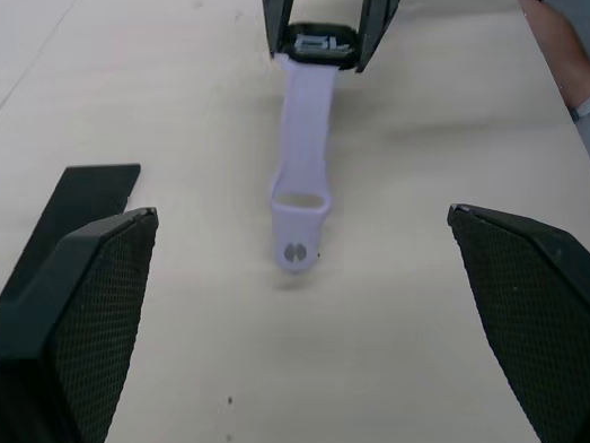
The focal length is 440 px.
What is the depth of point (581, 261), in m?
0.068
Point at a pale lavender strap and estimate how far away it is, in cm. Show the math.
Pixel: (306, 181)
Edges: (297, 272), (307, 64)
Size in pixels = sqrt((307 - 297)^2 + (272 - 64)^2) = 208 px
Real size ≈ 9.6 cm
Distance from the camera = focal length * real size / size in pixels = 440 * 9.6 / 208 = 20.3 cm
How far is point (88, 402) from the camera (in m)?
0.066
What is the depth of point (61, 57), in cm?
41.9
